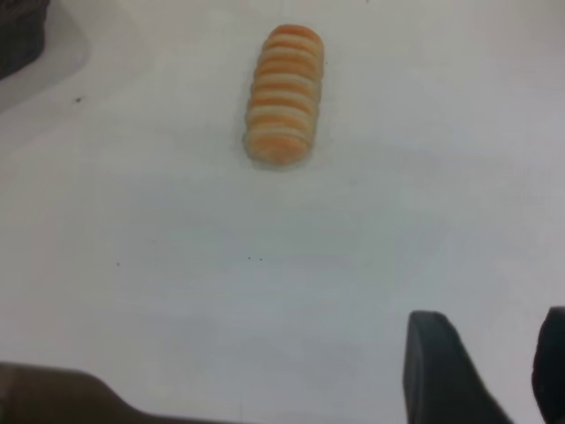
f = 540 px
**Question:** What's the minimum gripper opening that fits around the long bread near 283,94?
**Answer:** 6.3cm

